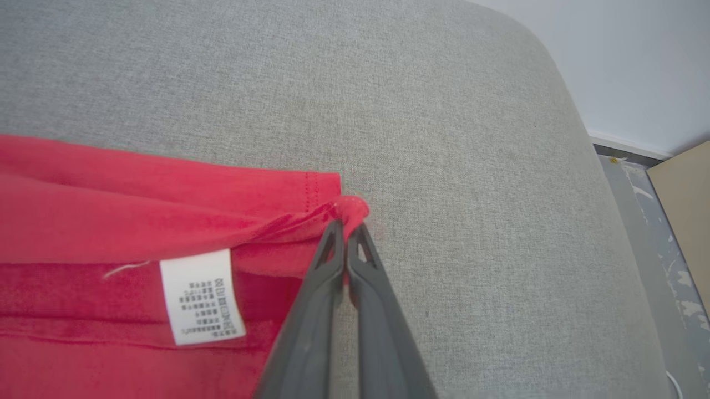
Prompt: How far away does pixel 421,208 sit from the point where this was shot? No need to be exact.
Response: 17 centimeters

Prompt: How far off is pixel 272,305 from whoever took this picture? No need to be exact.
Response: 12 centimeters

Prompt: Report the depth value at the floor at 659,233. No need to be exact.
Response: 73 centimeters

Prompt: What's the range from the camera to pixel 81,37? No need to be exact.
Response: 16 centimeters

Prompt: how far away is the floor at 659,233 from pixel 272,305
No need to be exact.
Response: 110 centimeters

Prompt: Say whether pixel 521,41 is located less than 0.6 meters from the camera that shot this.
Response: yes

